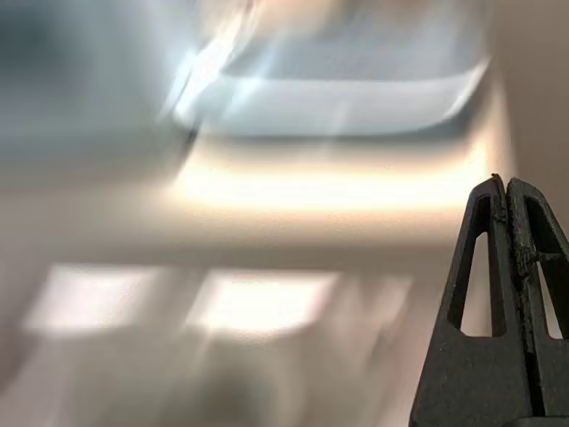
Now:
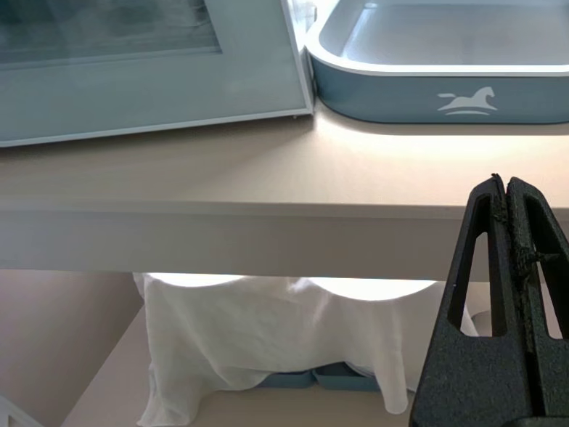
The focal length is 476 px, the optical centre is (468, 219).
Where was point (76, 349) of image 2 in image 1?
out of view
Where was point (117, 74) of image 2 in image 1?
out of view
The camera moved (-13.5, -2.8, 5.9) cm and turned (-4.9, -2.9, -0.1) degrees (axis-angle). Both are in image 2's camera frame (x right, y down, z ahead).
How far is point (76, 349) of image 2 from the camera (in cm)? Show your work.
Same point in image 1: out of view, so can't triangulate
Depth by eye ≈ 75.6 cm
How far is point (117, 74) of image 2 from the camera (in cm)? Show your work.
Same point in image 1: out of view, so can't triangulate
Depth by eye ≈ 39.4 cm
